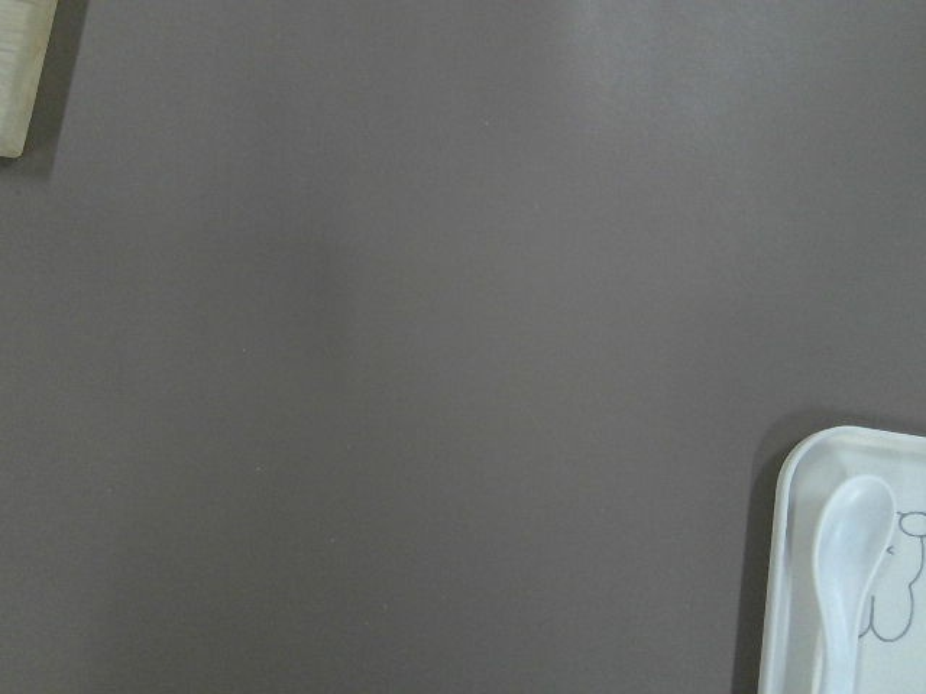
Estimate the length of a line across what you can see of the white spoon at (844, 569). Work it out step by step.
Real size ≈ 8.4 cm
Opposite edges: (823, 658), (867, 475)
Apparent size = sqrt((867 - 823)^2 + (658 - 475)^2) = 188 px
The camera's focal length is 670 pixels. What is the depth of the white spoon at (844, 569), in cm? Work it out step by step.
Depth = focal length * real size / apparent size = 670 * 8.4 / 188 = 29.9 cm
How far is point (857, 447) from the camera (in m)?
0.325
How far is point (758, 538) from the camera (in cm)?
31.7
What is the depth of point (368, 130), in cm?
31.2
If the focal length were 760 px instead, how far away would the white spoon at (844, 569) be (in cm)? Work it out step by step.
Depth = focal length * real size / apparent size = 760 * 8.4 / 188 = 34.0 cm
